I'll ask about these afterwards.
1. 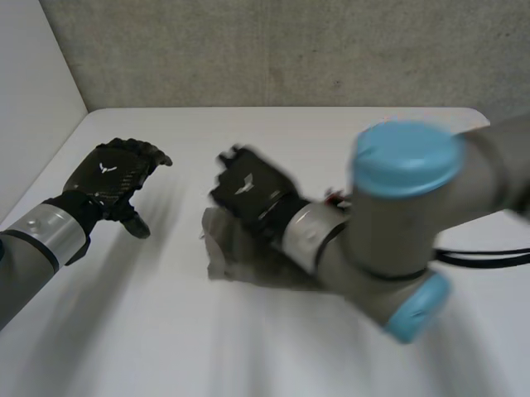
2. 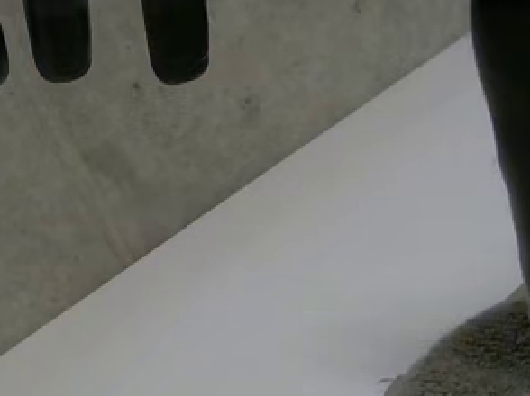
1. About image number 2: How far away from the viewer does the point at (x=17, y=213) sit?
65 centimeters
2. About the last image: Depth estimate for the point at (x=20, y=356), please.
60 centimeters
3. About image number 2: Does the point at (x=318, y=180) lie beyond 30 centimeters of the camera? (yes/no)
yes
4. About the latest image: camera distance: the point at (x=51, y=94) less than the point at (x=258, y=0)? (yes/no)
yes
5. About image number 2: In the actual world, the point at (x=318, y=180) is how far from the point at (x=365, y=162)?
5 centimeters
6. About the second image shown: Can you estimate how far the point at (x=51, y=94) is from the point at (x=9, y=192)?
10 centimeters
